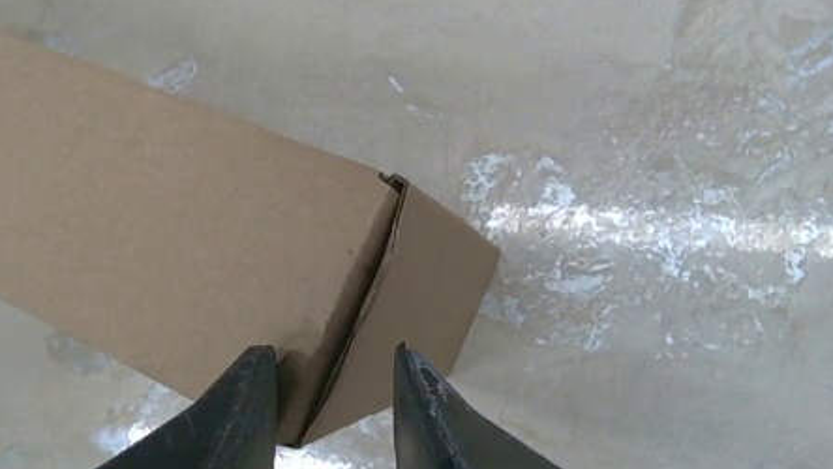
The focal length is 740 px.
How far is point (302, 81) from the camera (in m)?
0.351
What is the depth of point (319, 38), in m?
0.349
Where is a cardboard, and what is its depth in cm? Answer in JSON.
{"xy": [171, 233], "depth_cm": 16.0}
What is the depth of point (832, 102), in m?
0.282
